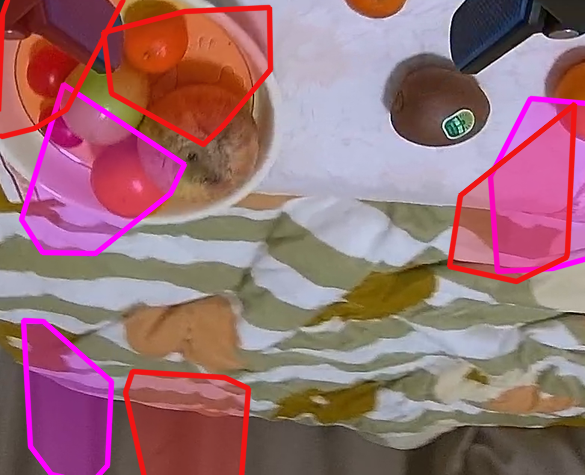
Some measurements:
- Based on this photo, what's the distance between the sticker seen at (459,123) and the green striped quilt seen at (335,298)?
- About 516mm.
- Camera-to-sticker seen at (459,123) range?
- About 318mm.
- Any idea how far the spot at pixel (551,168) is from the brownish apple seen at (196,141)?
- About 273mm.
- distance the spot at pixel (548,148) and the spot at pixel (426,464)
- About 1214mm.
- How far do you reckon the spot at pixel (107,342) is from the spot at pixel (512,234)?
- About 721mm.
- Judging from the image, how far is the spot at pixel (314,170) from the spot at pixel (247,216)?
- About 335mm.
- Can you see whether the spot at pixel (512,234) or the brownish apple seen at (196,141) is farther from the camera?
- The spot at pixel (512,234).
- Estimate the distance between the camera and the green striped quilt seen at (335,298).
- About 808mm.
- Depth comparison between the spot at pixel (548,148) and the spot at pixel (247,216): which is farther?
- The spot at pixel (247,216).
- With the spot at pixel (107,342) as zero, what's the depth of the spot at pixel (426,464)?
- About 392mm.
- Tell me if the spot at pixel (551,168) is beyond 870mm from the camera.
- No.
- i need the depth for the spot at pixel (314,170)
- About 407mm.
